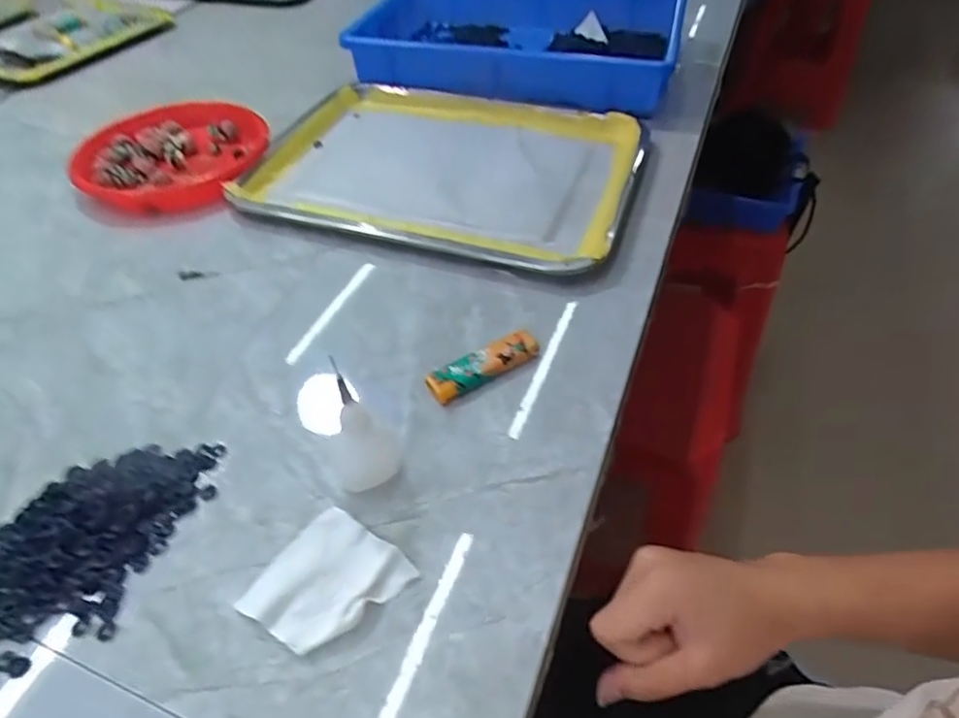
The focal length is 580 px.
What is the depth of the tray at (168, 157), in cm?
57.4
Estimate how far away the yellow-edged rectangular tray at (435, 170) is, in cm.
55.5
